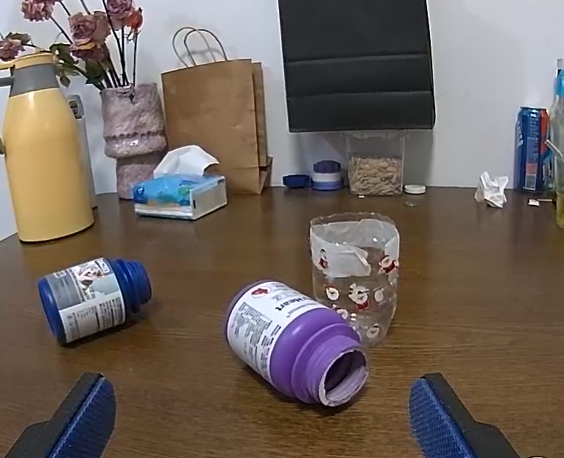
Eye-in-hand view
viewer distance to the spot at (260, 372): 29.1 cm
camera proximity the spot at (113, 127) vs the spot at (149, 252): the spot at (149, 252)
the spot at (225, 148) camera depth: 87.9 cm
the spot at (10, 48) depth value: 79.8 cm
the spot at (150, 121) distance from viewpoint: 87.8 cm
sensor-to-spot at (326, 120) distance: 76.5 cm
